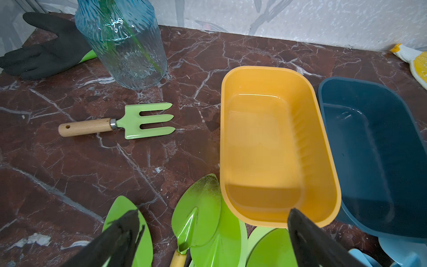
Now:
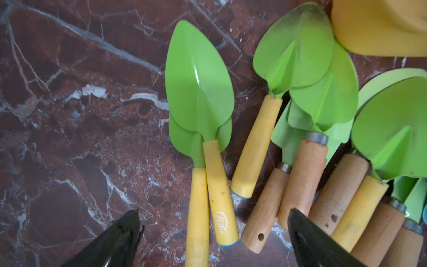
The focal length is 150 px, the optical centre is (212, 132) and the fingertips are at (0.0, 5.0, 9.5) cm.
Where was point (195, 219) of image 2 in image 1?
out of view
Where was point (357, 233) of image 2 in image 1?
out of view
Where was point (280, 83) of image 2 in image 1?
[186, 239]
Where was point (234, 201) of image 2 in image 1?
out of view
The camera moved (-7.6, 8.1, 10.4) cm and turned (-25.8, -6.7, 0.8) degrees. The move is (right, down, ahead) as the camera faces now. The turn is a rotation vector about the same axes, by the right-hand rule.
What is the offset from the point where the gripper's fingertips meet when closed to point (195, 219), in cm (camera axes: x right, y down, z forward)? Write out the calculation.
Match in image 1: out of view, so can't triangulate
Depth: about 15.4 cm
Right of the camera: about -1.7 cm
Down from the camera: about 8.4 cm
From the fingertips = (right, down, depth) - fingertips = (-1.7, 8.4, 15.4) - (0.0, 5.0, 9.5) = (-1.7, 3.4, 5.9) cm
Between the fingers? no
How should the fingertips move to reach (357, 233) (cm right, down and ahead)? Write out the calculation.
Match in image 1: out of view, so can't triangulate
Depth: about 14.4 cm
Right of the camera: about 14.0 cm
Down from the camera: about 9.1 cm
From the fingertips = (right, down, depth) - fingertips = (14.0, 9.1, 14.4) - (0.0, 5.0, 9.5) = (14.0, 4.1, 4.9) cm
Between the fingers? no
